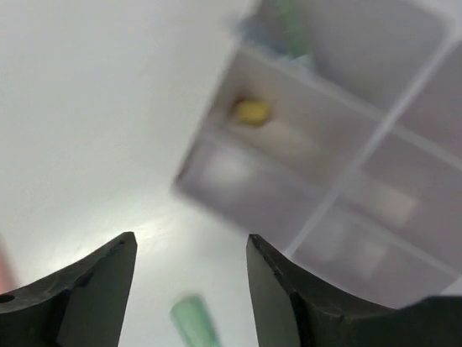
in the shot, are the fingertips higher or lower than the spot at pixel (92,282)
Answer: higher
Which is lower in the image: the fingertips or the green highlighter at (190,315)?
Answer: the green highlighter at (190,315)
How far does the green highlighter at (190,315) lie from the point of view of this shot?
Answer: 11.5 inches
